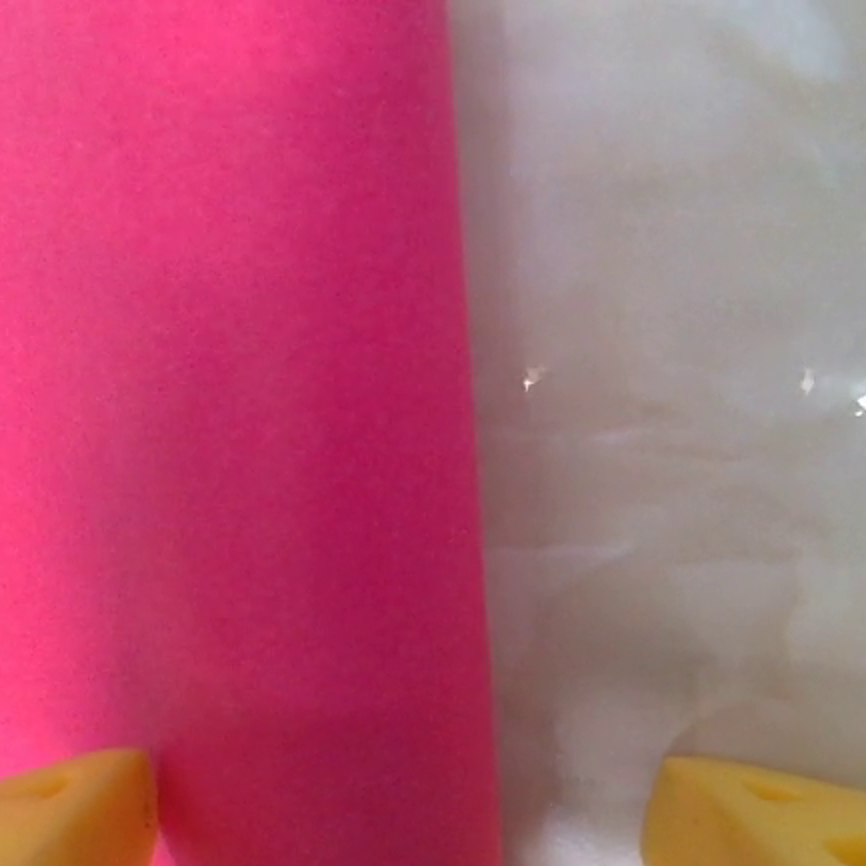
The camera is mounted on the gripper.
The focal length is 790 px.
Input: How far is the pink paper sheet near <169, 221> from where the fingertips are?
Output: about 0.069 m
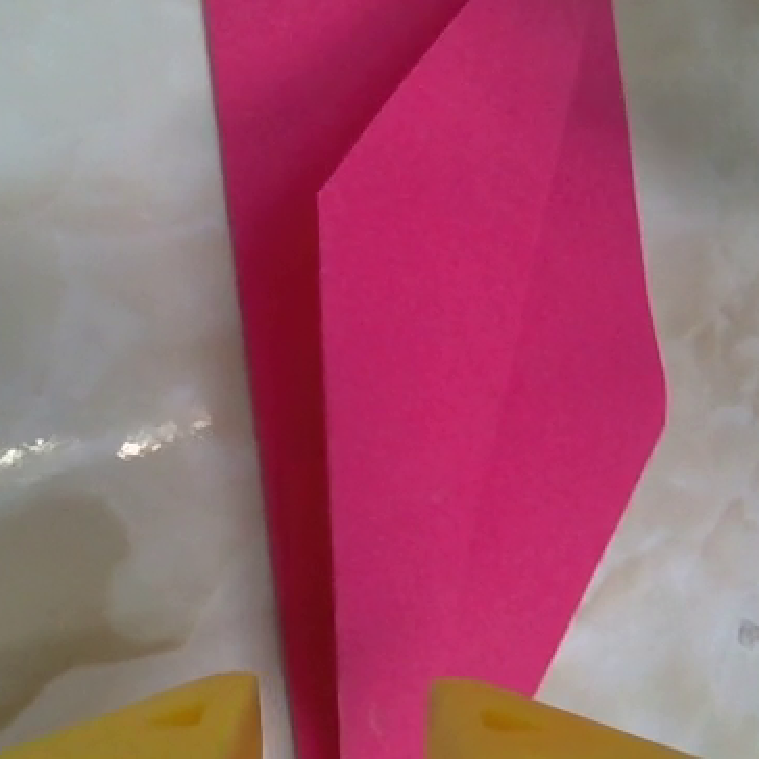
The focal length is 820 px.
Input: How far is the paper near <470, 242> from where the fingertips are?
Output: about 0.089 m
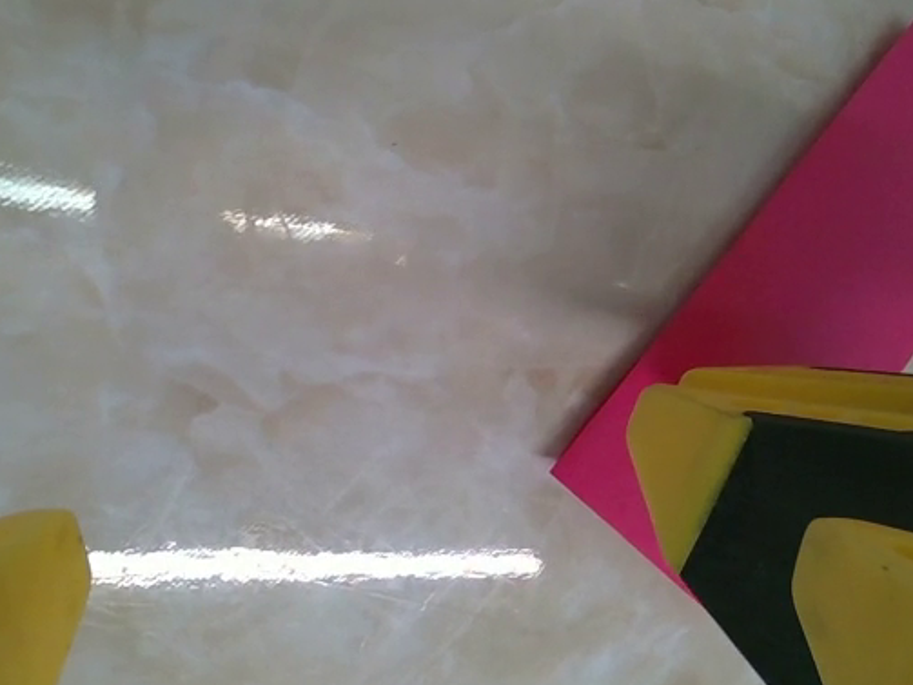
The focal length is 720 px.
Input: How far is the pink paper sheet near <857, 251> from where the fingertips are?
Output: about 0.218 m
